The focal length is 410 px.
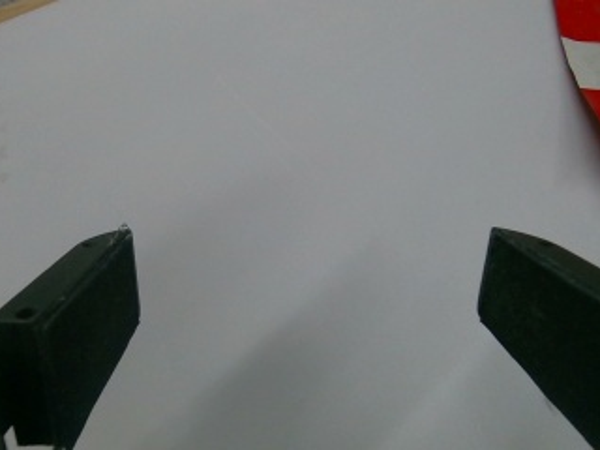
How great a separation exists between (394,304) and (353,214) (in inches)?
1.78

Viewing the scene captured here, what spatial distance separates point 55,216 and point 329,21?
0.217 m

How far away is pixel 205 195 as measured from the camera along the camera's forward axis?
0.193 metres

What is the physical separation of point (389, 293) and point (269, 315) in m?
0.047

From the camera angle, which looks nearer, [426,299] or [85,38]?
[426,299]

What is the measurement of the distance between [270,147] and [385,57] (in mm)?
103

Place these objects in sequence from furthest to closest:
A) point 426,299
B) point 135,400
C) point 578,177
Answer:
point 578,177
point 426,299
point 135,400

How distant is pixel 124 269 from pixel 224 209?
0.104 m

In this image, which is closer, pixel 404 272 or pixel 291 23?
pixel 404 272

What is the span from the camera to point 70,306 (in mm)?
65

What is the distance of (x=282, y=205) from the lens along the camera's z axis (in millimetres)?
188

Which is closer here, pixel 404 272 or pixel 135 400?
pixel 135 400

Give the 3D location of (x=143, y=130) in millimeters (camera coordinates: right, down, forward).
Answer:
(-89, -54, 223)

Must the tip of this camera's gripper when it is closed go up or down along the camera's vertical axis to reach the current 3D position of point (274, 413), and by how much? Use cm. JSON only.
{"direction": "down", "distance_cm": 5.6}

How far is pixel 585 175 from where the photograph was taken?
0.636 ft

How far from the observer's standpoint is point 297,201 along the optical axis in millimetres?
190

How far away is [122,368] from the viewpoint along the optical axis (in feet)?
0.475

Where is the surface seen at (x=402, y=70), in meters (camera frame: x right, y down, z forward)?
(0.060, -0.092, 0.246)

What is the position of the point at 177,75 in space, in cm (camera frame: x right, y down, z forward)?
(-7.8, -9.5, 25.3)

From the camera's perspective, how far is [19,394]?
0.197 feet

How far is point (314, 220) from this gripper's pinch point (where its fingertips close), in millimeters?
70

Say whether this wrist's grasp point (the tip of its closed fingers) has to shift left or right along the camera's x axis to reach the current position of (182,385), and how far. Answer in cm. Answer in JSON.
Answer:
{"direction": "left", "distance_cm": 4.1}

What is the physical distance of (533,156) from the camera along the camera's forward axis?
0.202m

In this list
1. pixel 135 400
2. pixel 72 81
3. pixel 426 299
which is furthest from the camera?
pixel 72 81

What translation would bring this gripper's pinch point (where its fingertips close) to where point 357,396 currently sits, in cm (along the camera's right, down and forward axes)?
(1.9, 5.0, 2.5)

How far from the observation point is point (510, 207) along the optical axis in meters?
0.184

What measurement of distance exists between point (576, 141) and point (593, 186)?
0.029 meters
